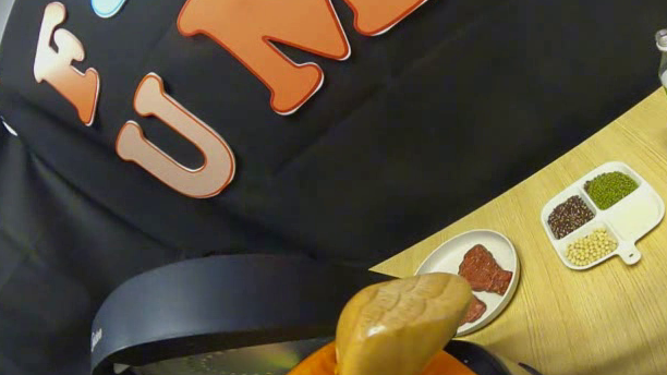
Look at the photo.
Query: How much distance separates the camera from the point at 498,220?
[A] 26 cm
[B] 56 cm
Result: B
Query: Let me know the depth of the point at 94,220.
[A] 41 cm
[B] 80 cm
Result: B
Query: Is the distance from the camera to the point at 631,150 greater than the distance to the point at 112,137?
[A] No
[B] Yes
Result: A
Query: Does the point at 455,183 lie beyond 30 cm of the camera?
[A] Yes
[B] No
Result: A
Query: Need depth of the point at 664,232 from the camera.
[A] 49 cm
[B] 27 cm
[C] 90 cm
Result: B
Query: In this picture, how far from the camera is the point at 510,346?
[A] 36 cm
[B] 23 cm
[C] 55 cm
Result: A
